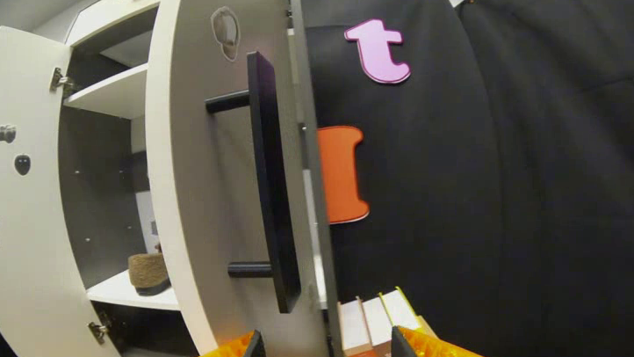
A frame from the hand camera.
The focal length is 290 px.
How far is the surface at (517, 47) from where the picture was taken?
0.653 m
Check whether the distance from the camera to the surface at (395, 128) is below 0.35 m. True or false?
False
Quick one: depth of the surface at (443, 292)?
0.709 m
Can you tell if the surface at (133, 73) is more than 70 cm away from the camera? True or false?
False
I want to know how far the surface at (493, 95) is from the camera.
0.768 m
